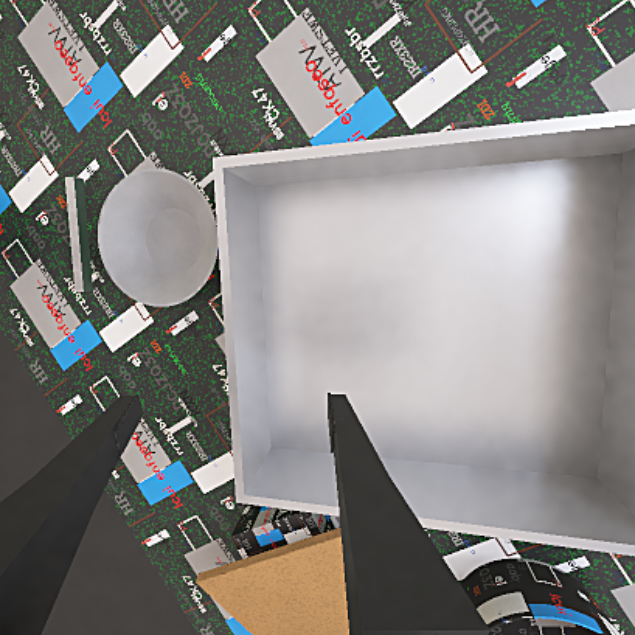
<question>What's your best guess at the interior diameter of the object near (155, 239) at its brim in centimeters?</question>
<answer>10.4 centimeters.</answer>
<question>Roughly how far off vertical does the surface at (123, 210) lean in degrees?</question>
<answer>45 deg.</answer>
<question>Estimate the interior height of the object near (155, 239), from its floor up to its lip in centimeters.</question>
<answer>2.5 centimeters.</answer>
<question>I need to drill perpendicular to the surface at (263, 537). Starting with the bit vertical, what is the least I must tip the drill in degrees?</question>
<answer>0 deg.</answer>
